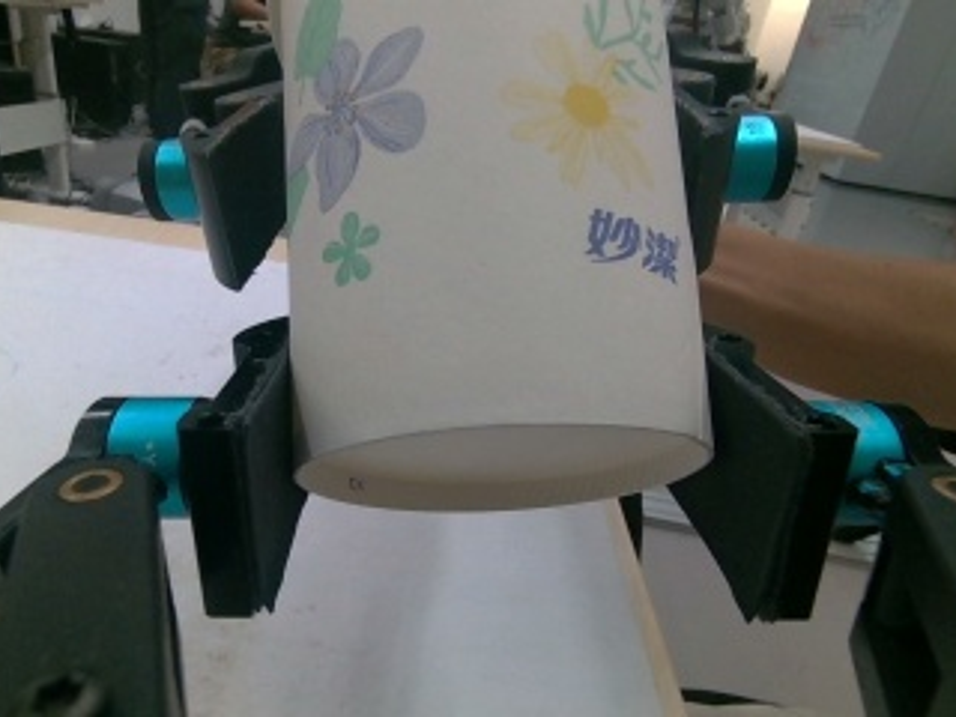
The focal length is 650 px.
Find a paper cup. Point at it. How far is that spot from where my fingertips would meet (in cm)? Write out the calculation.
Where the fingertips would meet: at (483, 401), depth ~ 11.4 cm
Paper cup: at (500, 357), depth ~ 6.1 cm
Ahead = object depth - fingertip depth = 6.1 - 11.4 = -5.3 cm
Right of the fingertips ~ -0.3 cm
Down from the fingertips ~ -0.8 cm
Total distance = sqrt(ahead**2 + right**2 + down**2) = sqrt((-5.3)**2 + (-0.3)**2 + (-0.8)**2) = 5.4 cm
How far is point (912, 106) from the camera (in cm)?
433.7
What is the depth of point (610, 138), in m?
0.07
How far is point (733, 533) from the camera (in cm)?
7.3
